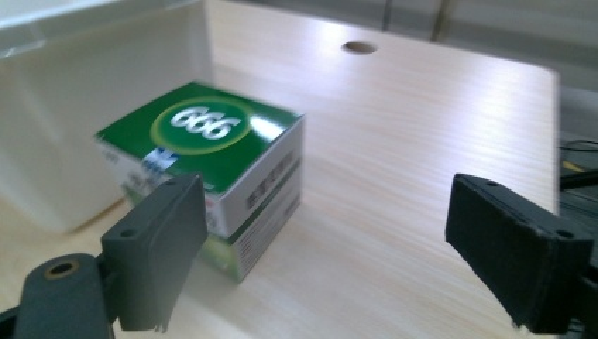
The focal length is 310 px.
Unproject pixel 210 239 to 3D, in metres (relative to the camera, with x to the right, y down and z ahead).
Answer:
(-0.045, 0.036, 0.158)

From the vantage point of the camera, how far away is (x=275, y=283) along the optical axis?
0.182 metres

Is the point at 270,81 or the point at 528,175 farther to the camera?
the point at 270,81

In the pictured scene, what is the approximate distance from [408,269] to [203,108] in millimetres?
159

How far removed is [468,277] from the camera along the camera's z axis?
0.616ft

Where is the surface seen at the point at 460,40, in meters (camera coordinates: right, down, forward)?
(0.583, -0.463, 1.096)

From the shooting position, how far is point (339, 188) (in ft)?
0.790

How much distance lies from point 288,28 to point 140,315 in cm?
50.5

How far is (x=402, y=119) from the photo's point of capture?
0.313 metres

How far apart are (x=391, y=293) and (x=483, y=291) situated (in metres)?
0.055

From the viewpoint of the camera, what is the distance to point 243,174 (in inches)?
5.59

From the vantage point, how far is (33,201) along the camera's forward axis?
0.562ft

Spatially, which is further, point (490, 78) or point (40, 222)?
point (490, 78)

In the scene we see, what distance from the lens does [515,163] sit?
267mm

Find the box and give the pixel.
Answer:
(212, 160)

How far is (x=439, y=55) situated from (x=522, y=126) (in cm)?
16.9

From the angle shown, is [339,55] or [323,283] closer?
[323,283]

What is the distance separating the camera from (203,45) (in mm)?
230
